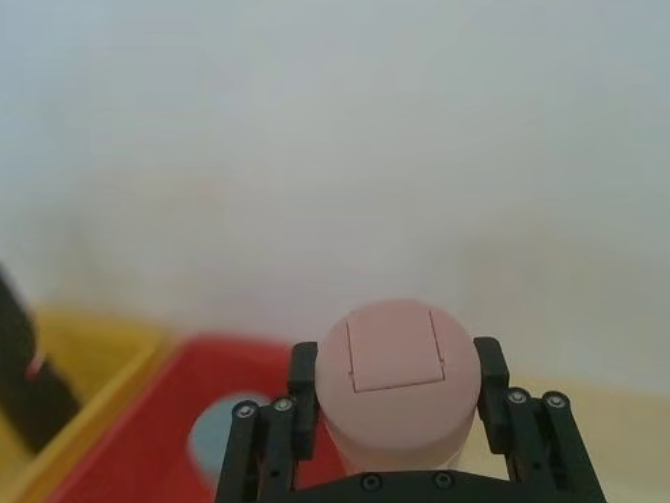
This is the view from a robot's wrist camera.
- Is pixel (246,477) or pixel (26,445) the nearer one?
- I'd say pixel (246,477).
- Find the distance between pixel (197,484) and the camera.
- I'd estimate 39.2cm.
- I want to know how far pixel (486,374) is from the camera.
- I'd estimate 15.1cm.
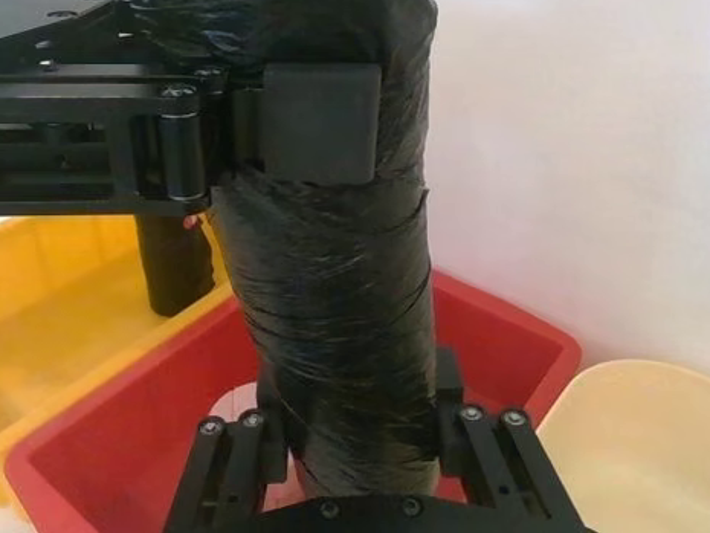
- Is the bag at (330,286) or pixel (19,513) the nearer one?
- I'd say the bag at (330,286).
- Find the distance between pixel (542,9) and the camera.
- I'd estimate 29.1cm.
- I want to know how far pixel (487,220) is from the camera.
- I'd estimate 36.5cm.
